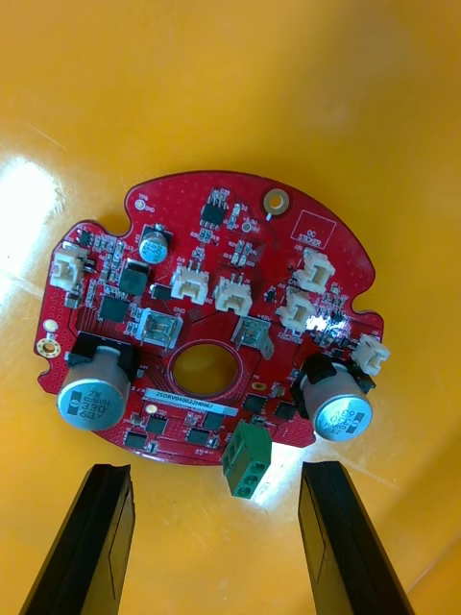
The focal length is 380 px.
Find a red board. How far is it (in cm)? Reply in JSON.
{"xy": [274, 251], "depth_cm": 9.2}
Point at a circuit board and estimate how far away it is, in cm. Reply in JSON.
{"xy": [242, 282], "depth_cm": 9.5}
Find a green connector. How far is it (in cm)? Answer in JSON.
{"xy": [249, 454], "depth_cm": 10.5}
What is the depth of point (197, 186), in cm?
8.5
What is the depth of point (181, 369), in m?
0.106
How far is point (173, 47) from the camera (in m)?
0.089
